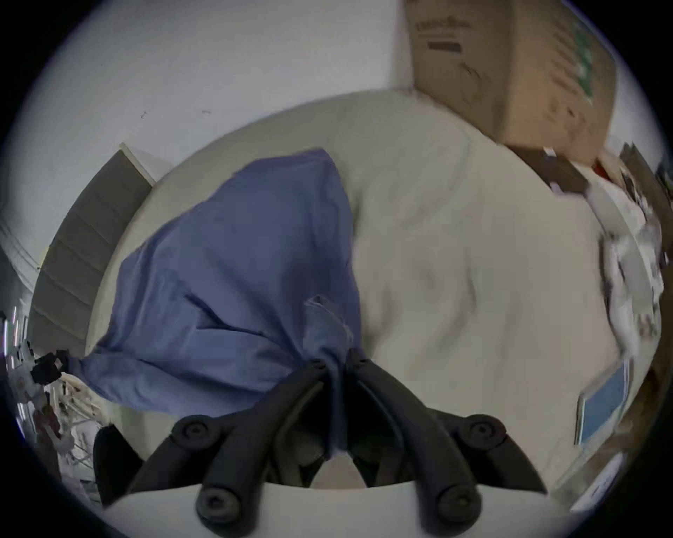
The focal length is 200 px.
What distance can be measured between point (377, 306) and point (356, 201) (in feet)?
0.433

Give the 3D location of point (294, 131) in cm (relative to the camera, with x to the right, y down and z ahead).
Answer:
(-10.5, -34.8, 41.9)

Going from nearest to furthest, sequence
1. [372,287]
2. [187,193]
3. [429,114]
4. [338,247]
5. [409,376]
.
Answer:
1. [409,376]
2. [372,287]
3. [338,247]
4. [429,114]
5. [187,193]

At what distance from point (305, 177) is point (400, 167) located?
0.138 metres

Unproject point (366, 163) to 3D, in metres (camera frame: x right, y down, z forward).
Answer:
(0.044, -0.158, 0.268)

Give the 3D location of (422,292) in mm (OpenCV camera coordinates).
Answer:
(74, 20, 160)

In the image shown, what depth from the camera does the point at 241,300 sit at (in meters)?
0.191

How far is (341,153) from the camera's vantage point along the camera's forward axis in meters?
0.300

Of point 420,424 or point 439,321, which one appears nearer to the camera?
point 420,424

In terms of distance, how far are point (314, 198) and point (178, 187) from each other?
58.0 cm

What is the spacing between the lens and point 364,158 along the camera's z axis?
0.912ft

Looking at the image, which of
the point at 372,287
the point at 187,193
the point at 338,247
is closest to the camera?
the point at 372,287

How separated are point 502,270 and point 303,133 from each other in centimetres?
47.1

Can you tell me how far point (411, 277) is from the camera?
0.169 m

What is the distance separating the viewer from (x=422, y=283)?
164 millimetres

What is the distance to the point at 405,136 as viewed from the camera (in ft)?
0.971

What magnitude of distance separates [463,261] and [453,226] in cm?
4.3

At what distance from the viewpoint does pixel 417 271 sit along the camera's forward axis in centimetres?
17.0

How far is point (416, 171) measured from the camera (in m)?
0.238

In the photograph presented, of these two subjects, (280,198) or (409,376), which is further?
(280,198)

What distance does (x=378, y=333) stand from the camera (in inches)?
5.99

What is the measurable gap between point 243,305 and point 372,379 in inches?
6.22
